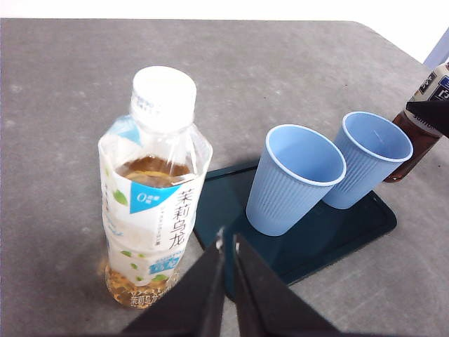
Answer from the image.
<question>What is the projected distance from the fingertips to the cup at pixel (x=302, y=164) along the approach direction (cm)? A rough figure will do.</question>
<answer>Something like 23 cm.</answer>
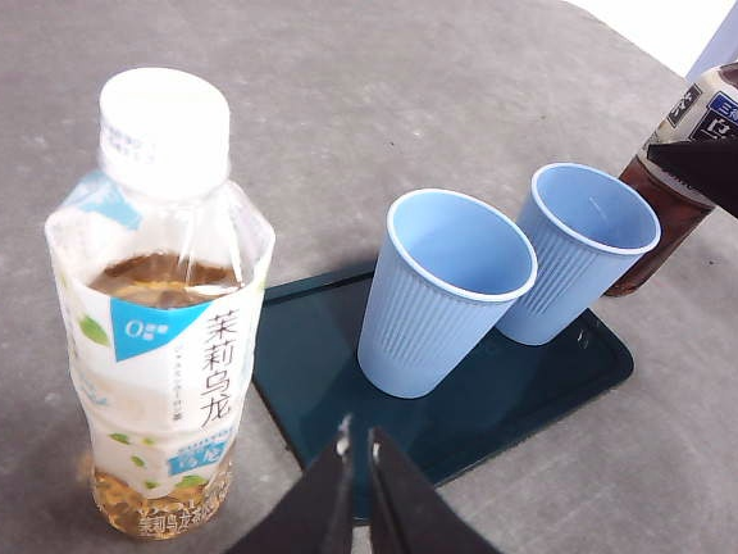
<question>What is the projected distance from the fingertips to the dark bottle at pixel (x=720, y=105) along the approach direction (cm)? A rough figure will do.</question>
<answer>Something like 27 cm.</answer>
